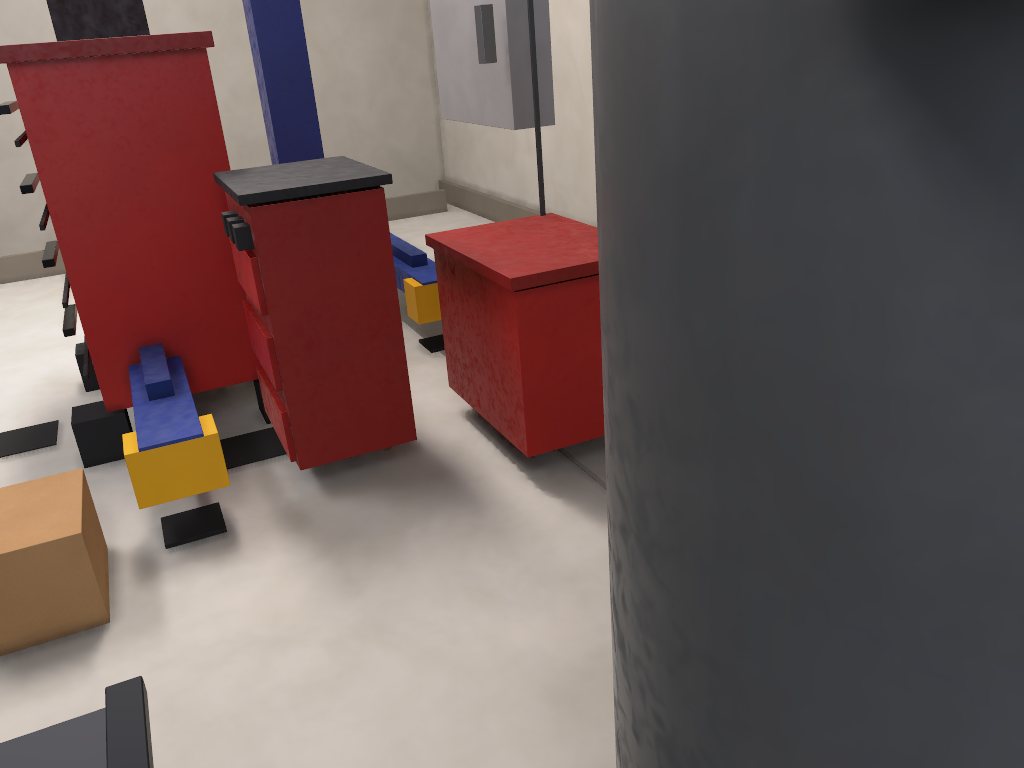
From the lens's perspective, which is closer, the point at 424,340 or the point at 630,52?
the point at 630,52

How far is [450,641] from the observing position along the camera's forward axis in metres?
2.045

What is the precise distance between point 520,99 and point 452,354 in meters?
1.019

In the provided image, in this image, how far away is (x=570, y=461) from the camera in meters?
2.844

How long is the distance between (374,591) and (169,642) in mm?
522

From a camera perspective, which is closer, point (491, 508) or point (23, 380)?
point (491, 508)

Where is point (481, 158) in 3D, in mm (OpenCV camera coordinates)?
(-241, -1782, 6636)

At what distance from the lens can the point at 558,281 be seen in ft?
8.172

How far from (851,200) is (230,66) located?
6936 mm

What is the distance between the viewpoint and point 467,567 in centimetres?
232.3

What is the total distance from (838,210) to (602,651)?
1.759 meters

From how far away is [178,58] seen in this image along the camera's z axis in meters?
2.802

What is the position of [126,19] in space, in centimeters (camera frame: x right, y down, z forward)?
(-134.5, -127.1, 292.8)

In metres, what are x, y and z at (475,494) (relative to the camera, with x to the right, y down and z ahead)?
(-0.117, 0.354, 2.687)

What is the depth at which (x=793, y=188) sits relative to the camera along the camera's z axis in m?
0.375

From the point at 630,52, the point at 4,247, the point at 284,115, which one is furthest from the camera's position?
the point at 4,247

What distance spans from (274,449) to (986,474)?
2.924 meters

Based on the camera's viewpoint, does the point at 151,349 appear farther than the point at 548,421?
Yes

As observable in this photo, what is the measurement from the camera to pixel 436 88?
7174mm

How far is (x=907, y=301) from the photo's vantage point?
355 millimetres

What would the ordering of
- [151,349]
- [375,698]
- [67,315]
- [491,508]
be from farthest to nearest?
[67,315] → [151,349] → [491,508] → [375,698]

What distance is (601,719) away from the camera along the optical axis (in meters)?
1.780

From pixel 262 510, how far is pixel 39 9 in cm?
500.7
